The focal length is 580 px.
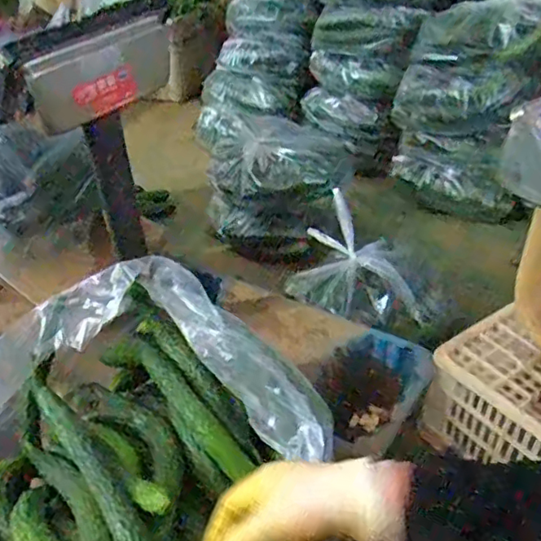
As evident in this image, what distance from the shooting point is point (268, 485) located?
448 millimetres

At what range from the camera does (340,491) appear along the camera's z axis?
1.386 ft

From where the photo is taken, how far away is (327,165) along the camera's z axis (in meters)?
1.467

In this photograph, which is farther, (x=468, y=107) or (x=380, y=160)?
(x=380, y=160)

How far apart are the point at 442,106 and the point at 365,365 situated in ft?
2.938

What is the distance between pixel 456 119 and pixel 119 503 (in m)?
1.358

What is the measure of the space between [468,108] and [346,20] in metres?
0.444

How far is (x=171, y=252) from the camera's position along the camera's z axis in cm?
124.6

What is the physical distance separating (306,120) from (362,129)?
20.6 cm

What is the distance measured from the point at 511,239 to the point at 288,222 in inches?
27.23

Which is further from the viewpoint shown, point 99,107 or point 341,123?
point 341,123

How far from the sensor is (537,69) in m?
1.554

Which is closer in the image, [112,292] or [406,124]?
[112,292]

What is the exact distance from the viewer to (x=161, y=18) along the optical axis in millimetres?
2292

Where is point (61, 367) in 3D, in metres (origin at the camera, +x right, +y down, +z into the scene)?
(-0.302, 0.141, 0.808)

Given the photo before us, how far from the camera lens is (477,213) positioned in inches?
66.03

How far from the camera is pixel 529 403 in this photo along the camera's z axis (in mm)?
878

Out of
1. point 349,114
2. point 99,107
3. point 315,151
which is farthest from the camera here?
point 349,114

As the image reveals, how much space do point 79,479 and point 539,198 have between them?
66.1 centimetres

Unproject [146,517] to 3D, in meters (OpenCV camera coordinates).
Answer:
(-0.125, 0.248, 0.565)

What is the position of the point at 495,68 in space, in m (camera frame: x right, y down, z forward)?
(0.565, -0.510, 1.508)

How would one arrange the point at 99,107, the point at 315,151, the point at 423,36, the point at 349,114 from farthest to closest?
the point at 349,114 → the point at 423,36 → the point at 315,151 → the point at 99,107

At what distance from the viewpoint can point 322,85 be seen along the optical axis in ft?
6.167
